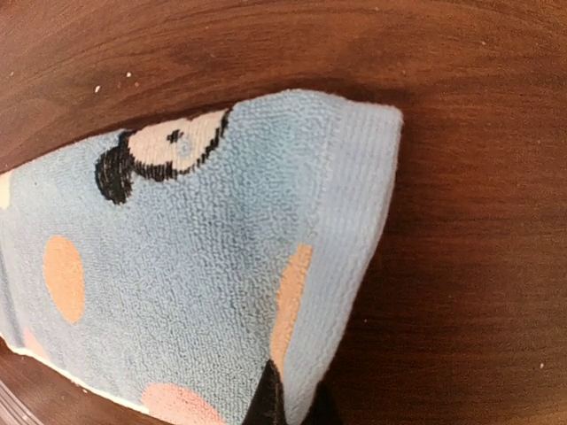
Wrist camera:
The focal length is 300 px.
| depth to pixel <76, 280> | 11.8 cm |
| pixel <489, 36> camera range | 6.8 cm |
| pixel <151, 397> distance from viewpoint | 11.2 cm |
